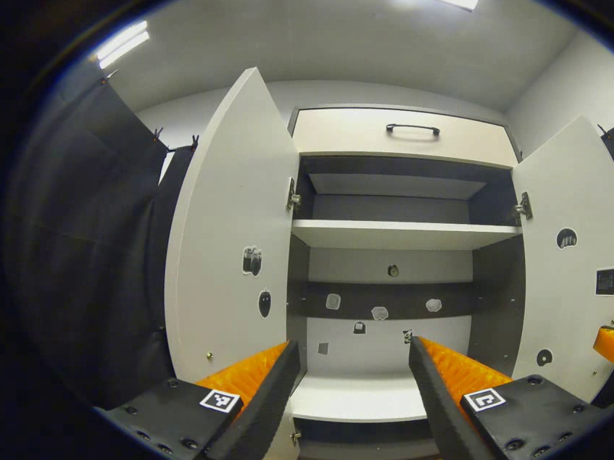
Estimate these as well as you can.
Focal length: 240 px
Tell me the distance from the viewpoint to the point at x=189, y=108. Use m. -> 1.858
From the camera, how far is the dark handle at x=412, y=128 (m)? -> 0.444
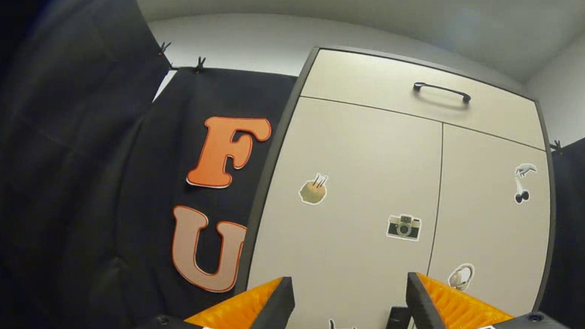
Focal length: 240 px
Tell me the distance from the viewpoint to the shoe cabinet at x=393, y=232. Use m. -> 0.295
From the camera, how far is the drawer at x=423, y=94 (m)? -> 0.371
